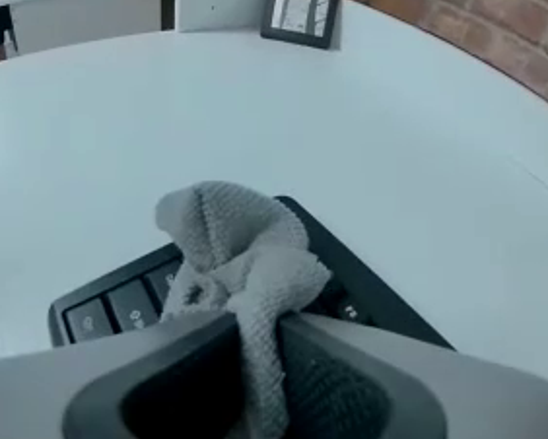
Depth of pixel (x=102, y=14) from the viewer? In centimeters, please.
About 66.9cm.
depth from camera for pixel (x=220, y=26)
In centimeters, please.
About 39.7cm.
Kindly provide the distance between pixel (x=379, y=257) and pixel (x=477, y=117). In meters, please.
About 0.282m.
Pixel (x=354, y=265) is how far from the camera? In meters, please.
About 0.150m.
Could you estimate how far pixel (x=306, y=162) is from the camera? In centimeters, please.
About 22.7cm.
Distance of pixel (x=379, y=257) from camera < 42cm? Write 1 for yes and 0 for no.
1
